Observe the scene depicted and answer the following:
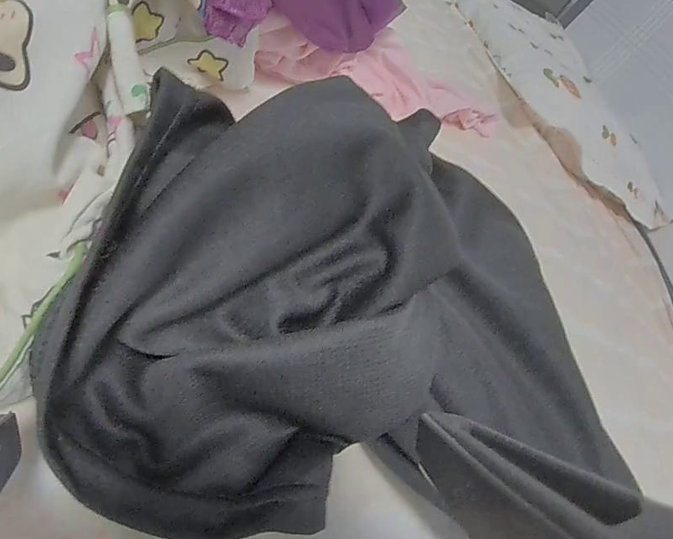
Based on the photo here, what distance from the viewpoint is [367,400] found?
13.7 cm

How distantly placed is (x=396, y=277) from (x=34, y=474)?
4.66 inches

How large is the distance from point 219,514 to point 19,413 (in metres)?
0.064

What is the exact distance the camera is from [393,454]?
173 millimetres

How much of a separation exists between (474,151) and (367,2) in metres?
0.210

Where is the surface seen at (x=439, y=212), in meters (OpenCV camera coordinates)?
(0.034, -0.018, 0.144)

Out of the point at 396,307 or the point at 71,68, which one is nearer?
the point at 71,68

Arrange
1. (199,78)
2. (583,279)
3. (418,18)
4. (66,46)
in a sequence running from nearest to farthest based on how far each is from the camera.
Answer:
(66,46), (199,78), (583,279), (418,18)

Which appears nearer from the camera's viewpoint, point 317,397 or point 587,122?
point 317,397

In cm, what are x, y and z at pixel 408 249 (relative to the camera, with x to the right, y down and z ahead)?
(2.2, -0.6, 13.7)

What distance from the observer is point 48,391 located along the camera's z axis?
0.092 m

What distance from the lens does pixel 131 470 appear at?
0.106 metres

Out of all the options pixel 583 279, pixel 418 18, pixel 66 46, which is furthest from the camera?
pixel 418 18

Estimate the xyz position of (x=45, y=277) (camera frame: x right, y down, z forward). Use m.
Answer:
(-0.079, 0.004, 0.102)

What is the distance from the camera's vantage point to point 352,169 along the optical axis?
0.444 ft

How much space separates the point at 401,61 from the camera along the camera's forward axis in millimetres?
320

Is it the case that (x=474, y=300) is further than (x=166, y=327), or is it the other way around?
(x=474, y=300)

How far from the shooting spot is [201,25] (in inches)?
7.02

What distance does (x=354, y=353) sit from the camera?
131mm

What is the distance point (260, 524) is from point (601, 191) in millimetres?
802

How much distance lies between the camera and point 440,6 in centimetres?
84.2

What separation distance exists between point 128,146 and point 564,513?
5.67 inches

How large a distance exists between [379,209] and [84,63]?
10.3 cm
